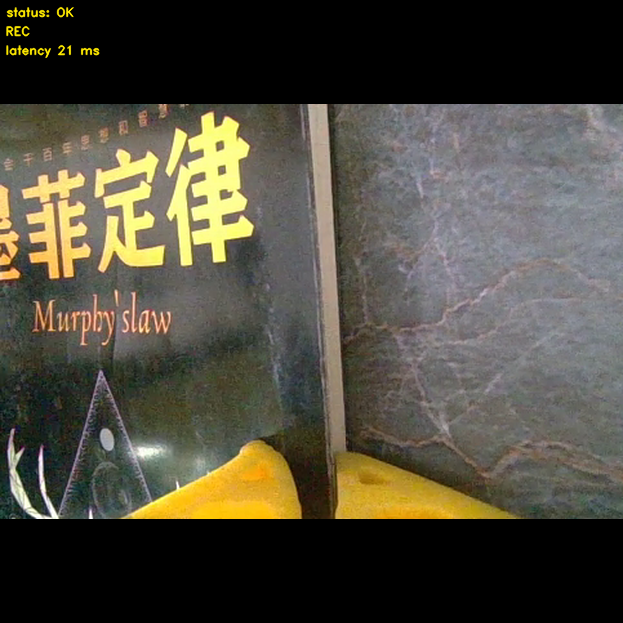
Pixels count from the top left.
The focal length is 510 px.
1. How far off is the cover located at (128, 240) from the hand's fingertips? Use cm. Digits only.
6.4
